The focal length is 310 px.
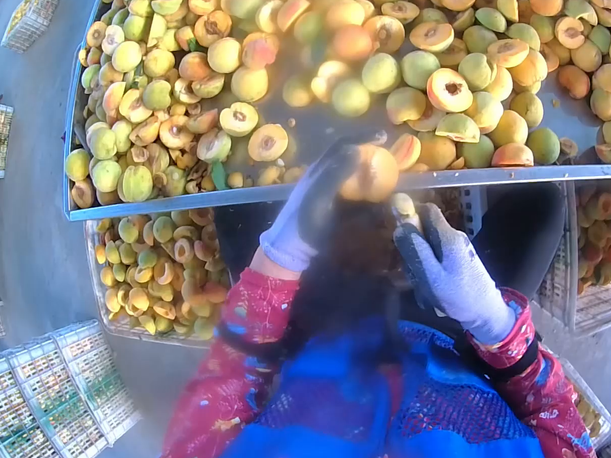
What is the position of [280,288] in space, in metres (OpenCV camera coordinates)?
(-0.028, 0.065, 0.335)

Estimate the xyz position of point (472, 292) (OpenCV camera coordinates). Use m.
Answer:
(0.149, 0.060, 0.248)

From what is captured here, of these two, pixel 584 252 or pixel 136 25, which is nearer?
pixel 136 25

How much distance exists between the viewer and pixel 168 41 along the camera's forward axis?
1.546 feet

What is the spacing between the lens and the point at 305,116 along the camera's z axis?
481 millimetres

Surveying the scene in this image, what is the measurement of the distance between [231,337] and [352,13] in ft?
1.549

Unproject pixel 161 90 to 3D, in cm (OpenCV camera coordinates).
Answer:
(-25.8, -23.1, 45.7)

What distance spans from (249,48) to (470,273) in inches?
17.44

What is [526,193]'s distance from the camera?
433 mm

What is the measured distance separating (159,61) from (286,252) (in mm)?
447

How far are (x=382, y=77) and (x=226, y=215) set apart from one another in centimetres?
34.7

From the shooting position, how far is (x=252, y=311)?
33.3cm

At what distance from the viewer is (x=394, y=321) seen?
0.450 metres

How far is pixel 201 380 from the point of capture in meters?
0.325

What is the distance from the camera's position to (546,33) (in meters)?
0.319

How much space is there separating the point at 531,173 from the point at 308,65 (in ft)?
1.223

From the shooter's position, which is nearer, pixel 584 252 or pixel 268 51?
pixel 268 51

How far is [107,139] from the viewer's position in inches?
17.88

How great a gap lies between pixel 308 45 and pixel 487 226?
0.436 m

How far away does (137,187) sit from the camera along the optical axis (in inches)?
18.08
